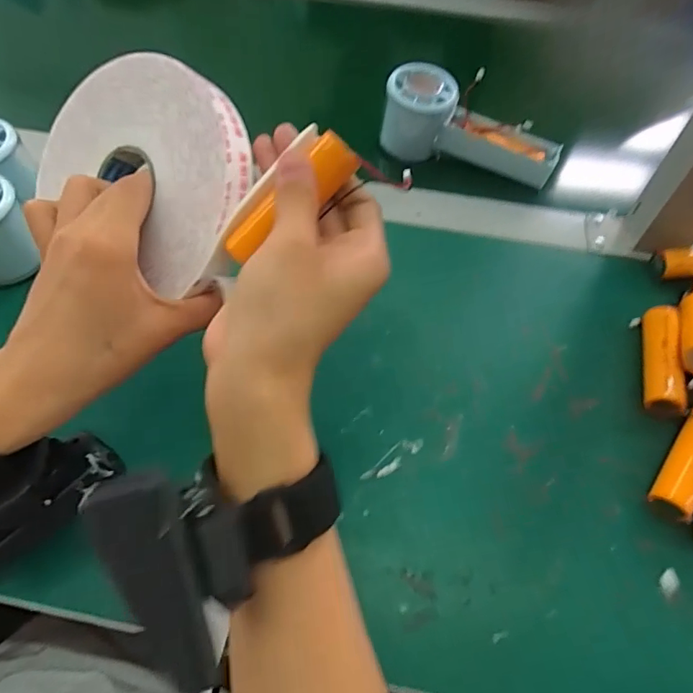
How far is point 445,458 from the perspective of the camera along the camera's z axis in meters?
0.306

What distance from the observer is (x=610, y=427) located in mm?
315

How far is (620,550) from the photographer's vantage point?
0.923 ft

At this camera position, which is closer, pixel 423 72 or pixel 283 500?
pixel 283 500

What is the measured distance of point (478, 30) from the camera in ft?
1.961

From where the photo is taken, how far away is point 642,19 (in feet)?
1.822

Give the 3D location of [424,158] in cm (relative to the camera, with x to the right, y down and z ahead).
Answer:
(7.0, -16.8, 44.0)

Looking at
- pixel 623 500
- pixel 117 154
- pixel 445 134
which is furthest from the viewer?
pixel 445 134

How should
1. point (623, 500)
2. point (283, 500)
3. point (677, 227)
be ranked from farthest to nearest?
point (677, 227), point (623, 500), point (283, 500)

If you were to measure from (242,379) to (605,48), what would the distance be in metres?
0.652

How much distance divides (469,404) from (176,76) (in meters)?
0.248

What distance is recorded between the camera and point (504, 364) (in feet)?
1.105

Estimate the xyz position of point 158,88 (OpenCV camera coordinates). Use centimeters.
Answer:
(-9.4, -13.0, 25.0)

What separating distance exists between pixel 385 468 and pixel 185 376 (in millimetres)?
139

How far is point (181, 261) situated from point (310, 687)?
7.46 inches

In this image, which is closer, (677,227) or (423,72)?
(677,227)

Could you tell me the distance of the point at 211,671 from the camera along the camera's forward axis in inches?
6.65

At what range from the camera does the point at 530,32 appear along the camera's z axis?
588 mm

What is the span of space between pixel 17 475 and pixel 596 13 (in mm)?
703

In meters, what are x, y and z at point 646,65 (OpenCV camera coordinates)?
(0.373, -0.350, 0.599)

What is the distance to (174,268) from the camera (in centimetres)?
25.1

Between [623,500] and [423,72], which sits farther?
[423,72]

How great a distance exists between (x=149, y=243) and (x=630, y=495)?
302 mm
